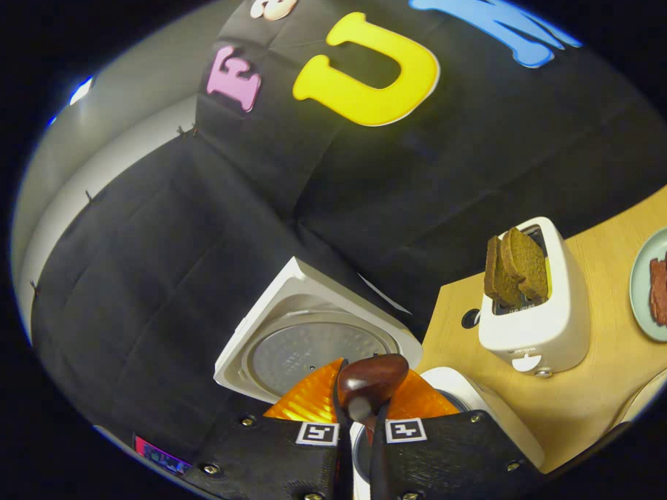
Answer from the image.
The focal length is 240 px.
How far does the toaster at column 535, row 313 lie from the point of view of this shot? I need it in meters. 0.173 m
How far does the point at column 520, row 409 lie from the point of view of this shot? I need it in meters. 0.206 m
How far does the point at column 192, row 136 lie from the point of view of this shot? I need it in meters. 0.688 m
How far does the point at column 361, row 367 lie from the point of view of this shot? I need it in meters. 0.089 m
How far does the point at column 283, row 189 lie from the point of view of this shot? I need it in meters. 0.675 m
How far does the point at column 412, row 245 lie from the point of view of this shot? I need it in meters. 0.593 m
